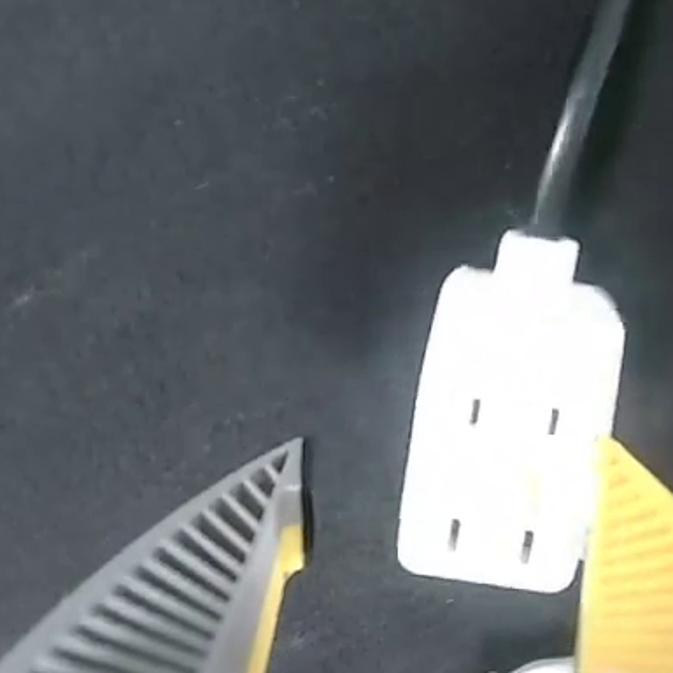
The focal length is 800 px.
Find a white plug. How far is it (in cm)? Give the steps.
Position in the image: (523, 358)
Edge pixels: (489, 582), (539, 239)
Apparent size = sqrt((539 - 489)**2 + (582 - 239)**2) = 347 px
True size ~ 5.3 cm
Distance = focal length * true size / apparent size = 800 * 5.3 / 347 = 12.2 cm
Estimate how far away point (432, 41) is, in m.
0.123
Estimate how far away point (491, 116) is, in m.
0.125
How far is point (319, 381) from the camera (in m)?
0.142
